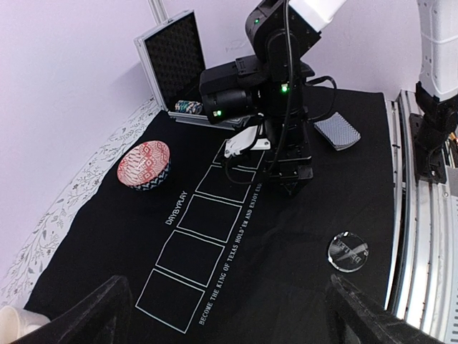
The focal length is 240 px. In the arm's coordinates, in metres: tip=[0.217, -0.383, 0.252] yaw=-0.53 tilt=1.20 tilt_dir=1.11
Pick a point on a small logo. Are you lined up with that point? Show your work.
Small logo: at (347, 252)
Going straight down, the gripper lands at: (262, 332)
Offset right in the image ≈ 0.131 m
Offset up in the image ≈ 0.097 m
Image right, in the arm's axes = (cos(yaw), sin(yaw)) = (cos(-0.53), sin(-0.53)) = (0.863, -0.506)
Image up, in the arm's axes = (-sin(yaw), cos(yaw)) = (0.506, 0.863)
Move = offset right · image right + offset up · image up = 0.131 · (0.863, -0.506) + 0.097 · (0.506, 0.863) = (0.162, 0.017) m
Target = tip + move = (0.217, -0.383) + (0.162, 0.017) = (0.379, -0.366) m
Length of the move = √(0.162² + 0.017²) = 0.163 m
Lined up (within 0.02 m)? 0.163 ≥ 0.02, so no
